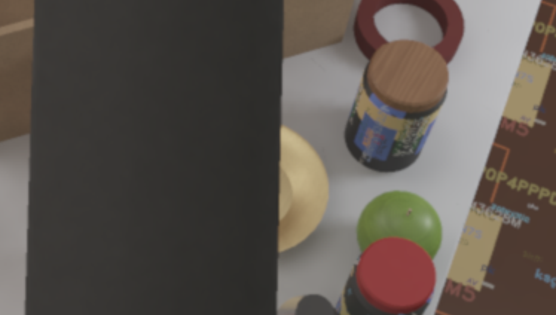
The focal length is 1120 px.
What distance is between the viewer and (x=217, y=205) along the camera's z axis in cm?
20.8

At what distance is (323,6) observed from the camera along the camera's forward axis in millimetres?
1095

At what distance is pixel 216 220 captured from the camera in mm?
207

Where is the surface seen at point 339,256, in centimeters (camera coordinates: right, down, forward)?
(5.7, 9.2, 104.9)

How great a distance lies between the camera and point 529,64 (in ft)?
6.633

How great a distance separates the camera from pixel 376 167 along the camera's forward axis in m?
1.085

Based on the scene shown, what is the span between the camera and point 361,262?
3.025ft

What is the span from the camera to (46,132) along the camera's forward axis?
0.213 metres

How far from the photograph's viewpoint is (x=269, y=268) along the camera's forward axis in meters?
0.219

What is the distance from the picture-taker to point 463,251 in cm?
182.5
